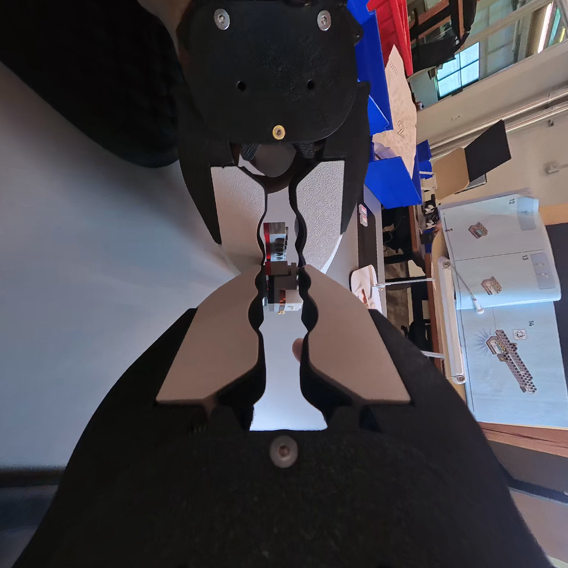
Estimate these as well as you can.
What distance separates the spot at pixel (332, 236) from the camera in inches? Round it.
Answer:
6 in
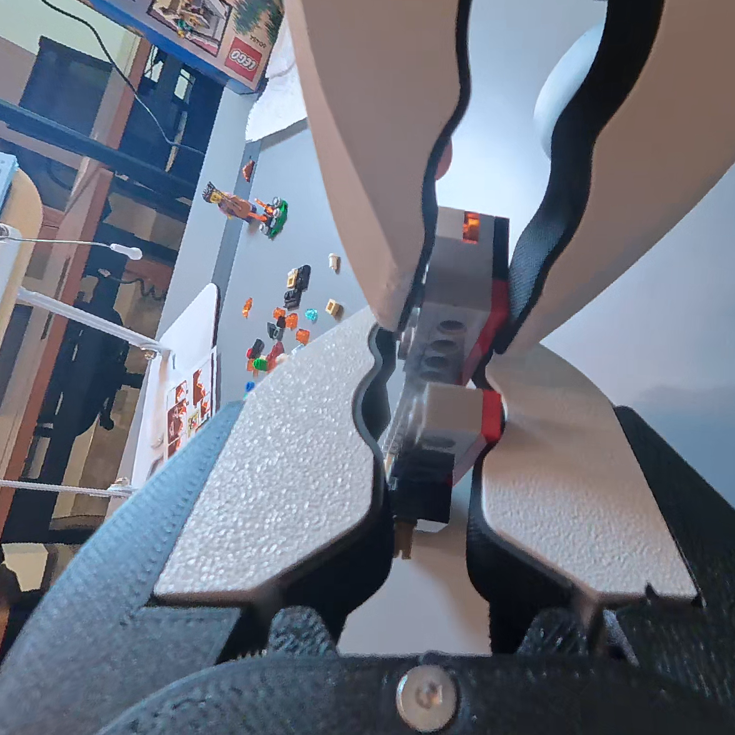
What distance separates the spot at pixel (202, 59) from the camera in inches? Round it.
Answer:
21 in
